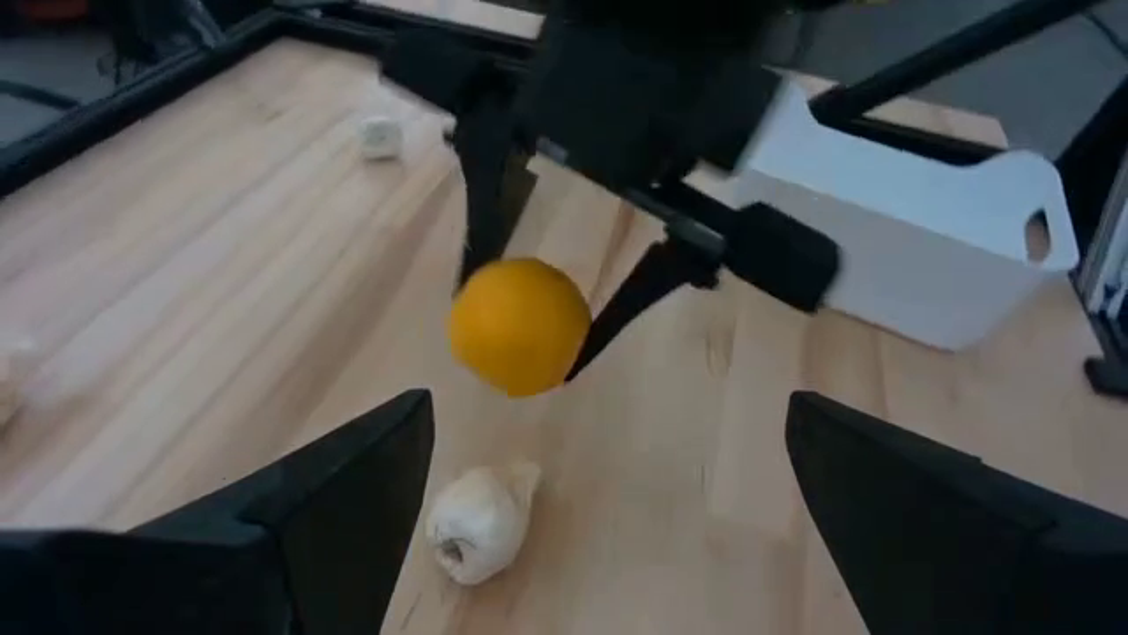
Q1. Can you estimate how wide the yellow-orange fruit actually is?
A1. I'd estimate 5.0 centimetres.

